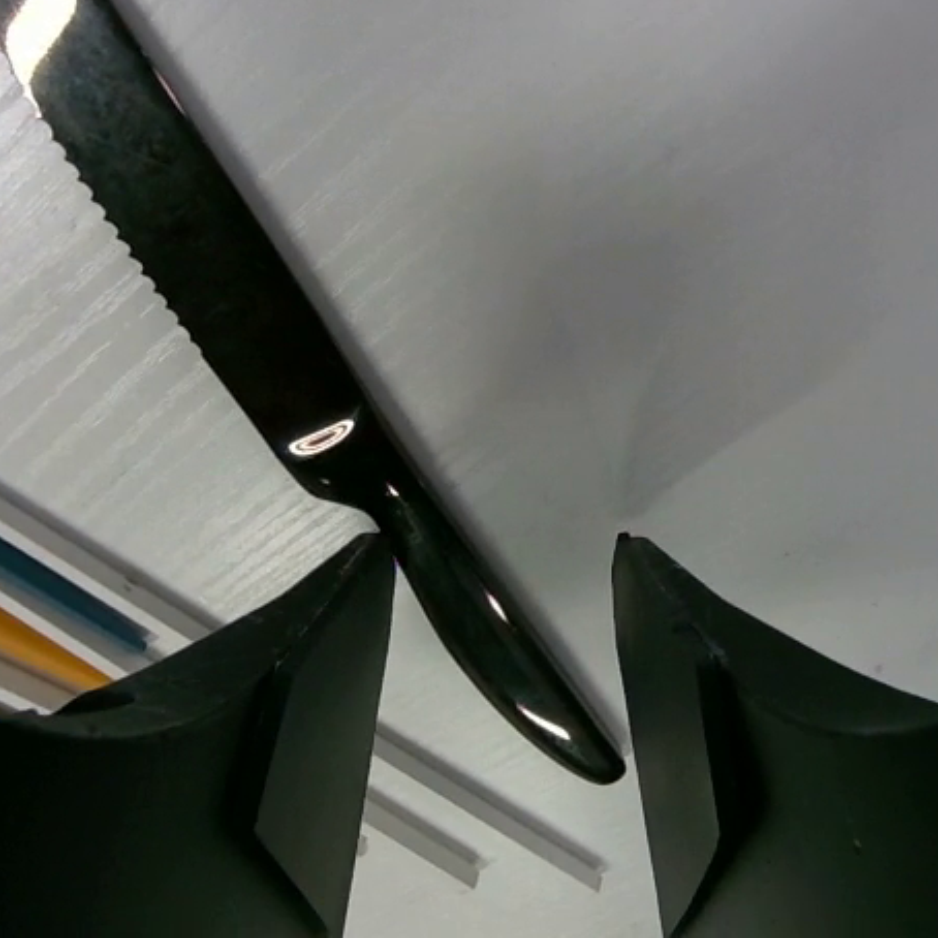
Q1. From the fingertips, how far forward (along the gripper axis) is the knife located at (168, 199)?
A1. 2.1 cm

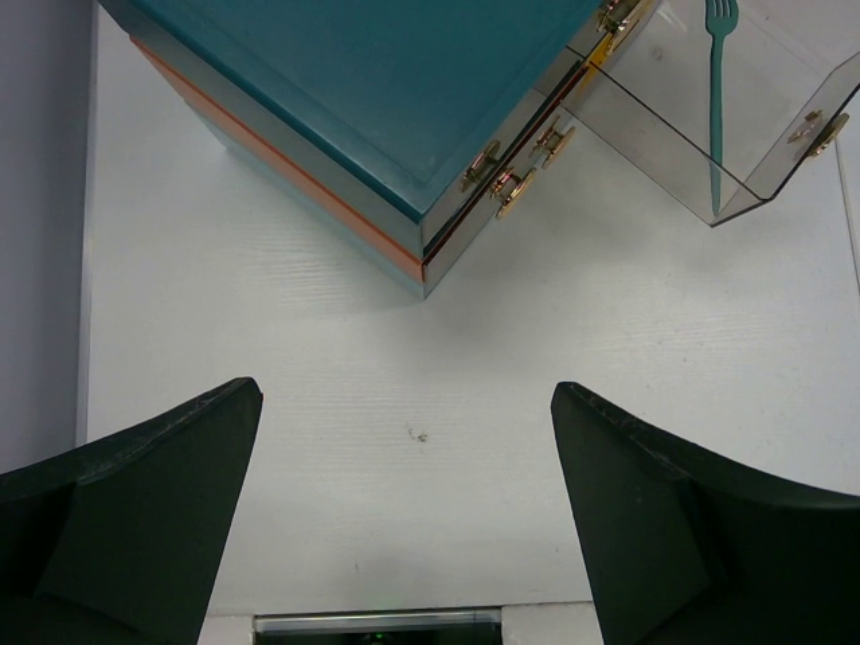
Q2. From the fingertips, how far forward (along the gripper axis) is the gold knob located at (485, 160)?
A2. 13.6 cm

